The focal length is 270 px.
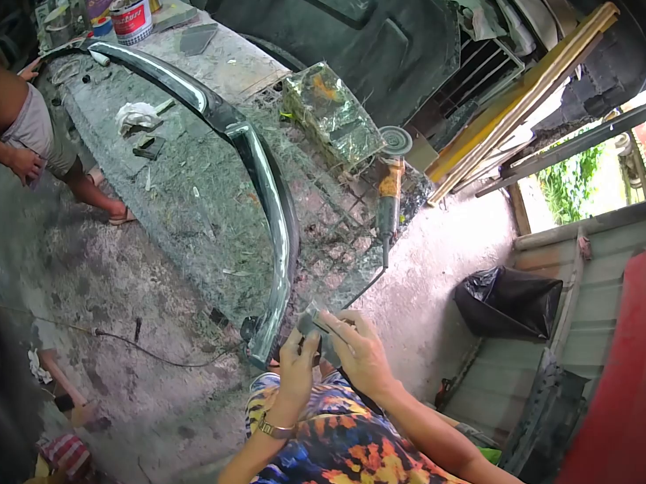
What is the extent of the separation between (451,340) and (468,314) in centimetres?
22.5

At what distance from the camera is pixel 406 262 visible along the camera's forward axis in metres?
1.62

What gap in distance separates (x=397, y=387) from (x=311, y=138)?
1.852 ft

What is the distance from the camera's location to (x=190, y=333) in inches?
47.50

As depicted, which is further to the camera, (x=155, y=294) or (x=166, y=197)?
(x=155, y=294)

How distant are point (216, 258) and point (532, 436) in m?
1.05

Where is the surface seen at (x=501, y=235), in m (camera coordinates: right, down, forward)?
(1.495, -0.068, 1.915)

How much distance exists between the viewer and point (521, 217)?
1.93 meters

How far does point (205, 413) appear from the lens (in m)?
1.13

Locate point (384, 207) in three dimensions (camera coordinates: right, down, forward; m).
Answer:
(0.138, -0.078, 0.598)

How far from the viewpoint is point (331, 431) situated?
13.57 inches

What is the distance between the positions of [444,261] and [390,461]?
1666mm

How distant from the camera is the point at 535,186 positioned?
211.1 centimetres

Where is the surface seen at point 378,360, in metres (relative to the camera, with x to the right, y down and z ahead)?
(0.078, 0.167, 0.350)

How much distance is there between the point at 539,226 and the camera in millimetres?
1983

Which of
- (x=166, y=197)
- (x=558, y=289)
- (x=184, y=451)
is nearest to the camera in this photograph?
(x=166, y=197)

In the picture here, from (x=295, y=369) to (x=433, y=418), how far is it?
0.23m

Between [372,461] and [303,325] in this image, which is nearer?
[372,461]

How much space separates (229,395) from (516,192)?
2.75 metres

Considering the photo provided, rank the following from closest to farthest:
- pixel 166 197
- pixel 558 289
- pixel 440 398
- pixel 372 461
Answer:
pixel 372 461, pixel 166 197, pixel 558 289, pixel 440 398

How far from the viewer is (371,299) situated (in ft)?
4.94

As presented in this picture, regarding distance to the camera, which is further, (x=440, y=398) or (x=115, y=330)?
(x=440, y=398)

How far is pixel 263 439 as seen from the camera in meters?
0.32
